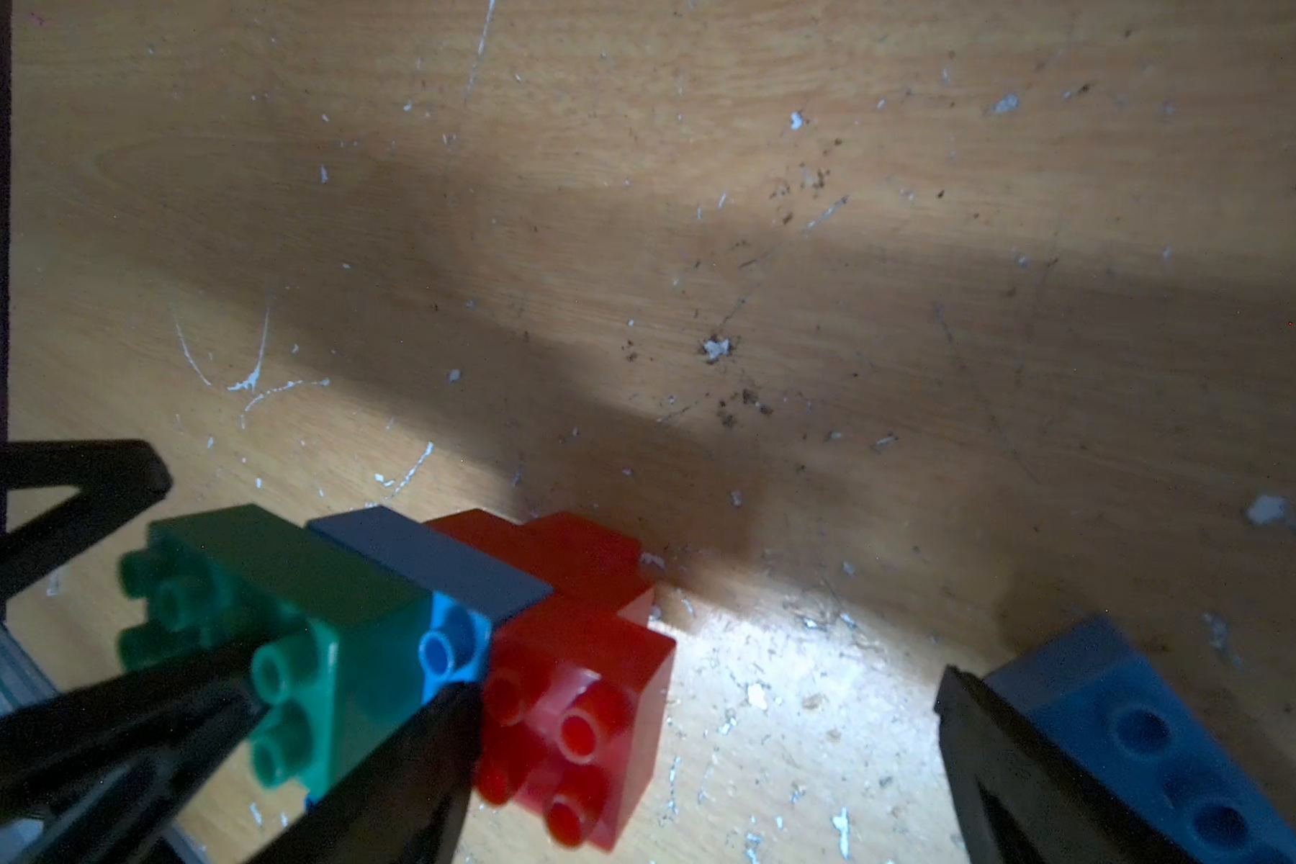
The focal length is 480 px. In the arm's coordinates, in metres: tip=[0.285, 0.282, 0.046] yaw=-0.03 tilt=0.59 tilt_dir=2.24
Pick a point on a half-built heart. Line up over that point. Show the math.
Half-built heart: at (568, 657)
Where the gripper would land: (756, 626)
Offset right in the image: about -0.019 m
Offset up in the image: about 0.012 m, after correcting for the viewing angle (in raw pixels, the point is below the landing spot)
Image right, in the arm's axes = (cos(yaw), sin(yaw)) = (cos(-0.03), sin(-0.03)) = (1.000, -0.030)
Image up, in the arm's axes = (-sin(yaw), cos(yaw)) = (0.030, 1.000)
Move = offset right * image right + offset up * image up = -0.019 * (1.000, -0.030) + 0.012 * (0.030, 1.000) = (-0.019, 0.013) m
New position = tip + move = (0.285, 0.282) + (-0.019, 0.013) = (0.266, 0.295) m
Distance to move = sqrt((-0.019)^2 + 0.013^2) = 0.023 m
Lined up before the move (within 0.02 m)? 0.023 >= 0.02, so no
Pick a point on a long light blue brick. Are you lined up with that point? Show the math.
Long light blue brick: at (1144, 734)
Where the gripper would land: (756, 626)
Offset right in the image: about 0.075 m
Offset up in the image: about 0.002 m
Image right, in the arm's axes = (cos(yaw), sin(yaw)) = (cos(-0.03), sin(-0.03)) = (1.000, -0.030)
Image up, in the arm's axes = (-sin(yaw), cos(yaw)) = (0.030, 1.000)
Move = offset right * image right + offset up * image up = 0.075 * (1.000, -0.030) + 0.002 * (0.030, 1.000) = (0.075, 0.000) m
New position = tip + move = (0.285, 0.282) + (0.075, 0.000) = (0.360, 0.282) m
Distance to move = sqrt(0.075^2 + 0.000^2) = 0.075 m
Lined up (within 0.02 m)? 0.075 >= 0.02, so no
